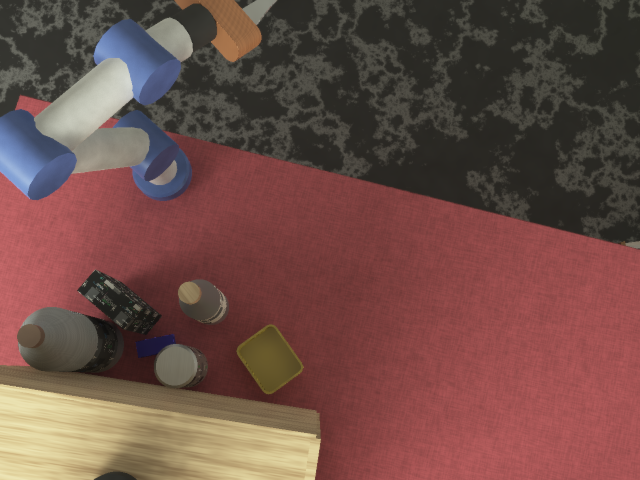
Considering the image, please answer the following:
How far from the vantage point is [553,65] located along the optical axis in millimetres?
2191

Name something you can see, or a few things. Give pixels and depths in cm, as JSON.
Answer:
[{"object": "box", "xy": [119, 303], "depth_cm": 113.9}, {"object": "bottle", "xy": [203, 302], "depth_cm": 111.9}]

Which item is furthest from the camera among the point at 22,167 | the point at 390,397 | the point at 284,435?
the point at 390,397

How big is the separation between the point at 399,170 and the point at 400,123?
0.14m

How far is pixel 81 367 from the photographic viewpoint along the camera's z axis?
3.688 feet

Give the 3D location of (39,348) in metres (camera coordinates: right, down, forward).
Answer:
(-0.364, 0.141, 1.001)

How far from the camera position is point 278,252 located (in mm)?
1314

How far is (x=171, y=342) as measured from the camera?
50.05 inches

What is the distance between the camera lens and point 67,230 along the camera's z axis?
4.328ft

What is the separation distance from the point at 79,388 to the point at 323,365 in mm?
498

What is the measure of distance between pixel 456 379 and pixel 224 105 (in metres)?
1.19

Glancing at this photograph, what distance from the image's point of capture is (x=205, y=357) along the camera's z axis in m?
1.27

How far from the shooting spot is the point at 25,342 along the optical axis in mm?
977

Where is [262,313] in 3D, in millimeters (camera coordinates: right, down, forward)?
(-97, 123, 1296)

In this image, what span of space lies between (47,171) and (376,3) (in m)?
1.54

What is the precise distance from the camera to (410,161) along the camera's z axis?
7.022 feet

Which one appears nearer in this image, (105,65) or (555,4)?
(105,65)

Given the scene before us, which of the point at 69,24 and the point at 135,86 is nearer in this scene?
the point at 135,86
